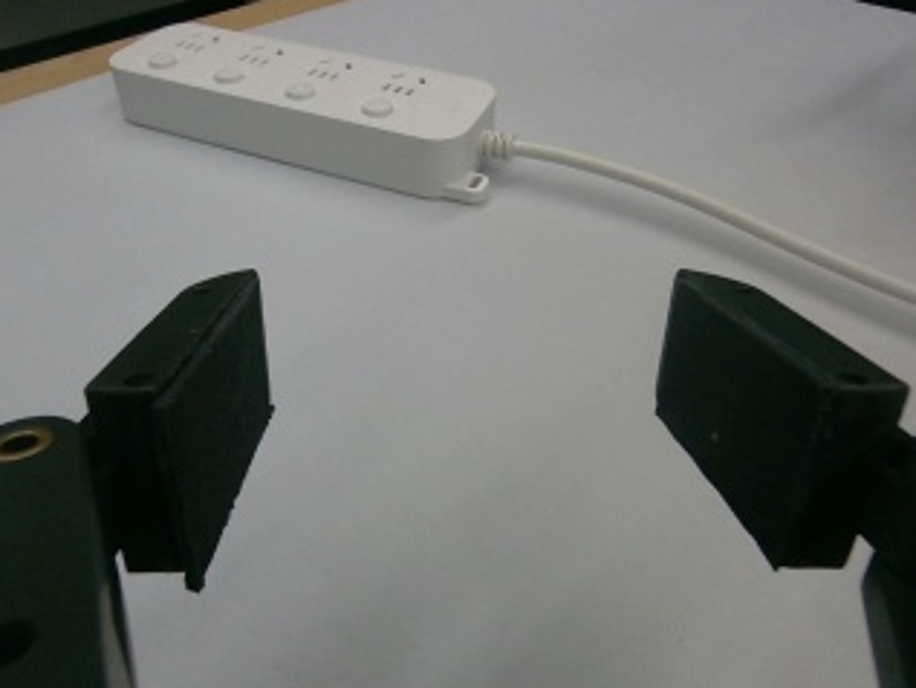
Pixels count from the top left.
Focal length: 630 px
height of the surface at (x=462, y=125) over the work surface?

31 mm

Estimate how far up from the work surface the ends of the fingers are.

86 mm

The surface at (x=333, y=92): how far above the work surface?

32 mm

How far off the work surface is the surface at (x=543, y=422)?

0 mm

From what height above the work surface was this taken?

167 mm

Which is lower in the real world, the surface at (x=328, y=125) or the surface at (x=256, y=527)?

the surface at (x=256, y=527)

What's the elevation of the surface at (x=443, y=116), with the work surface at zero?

31 mm

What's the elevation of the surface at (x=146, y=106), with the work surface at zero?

16 mm

